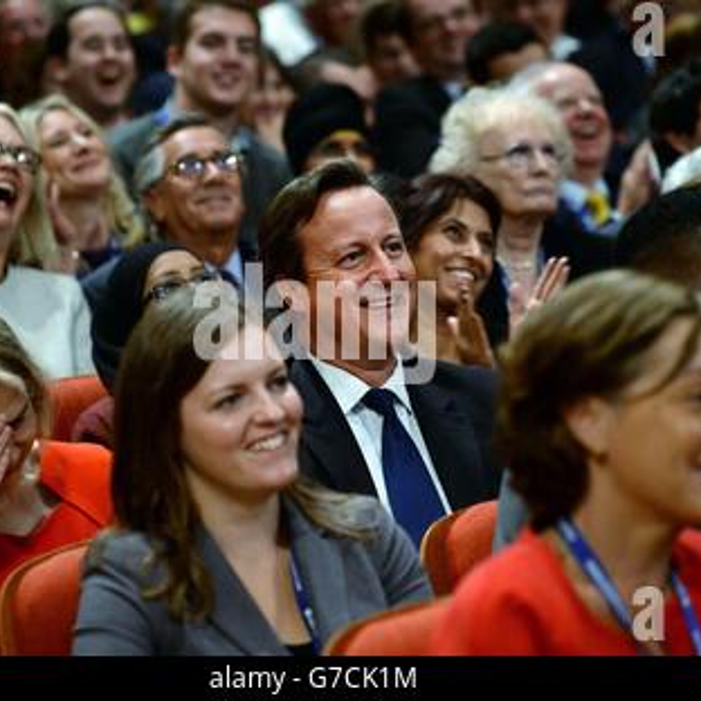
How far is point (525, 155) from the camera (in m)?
11.398
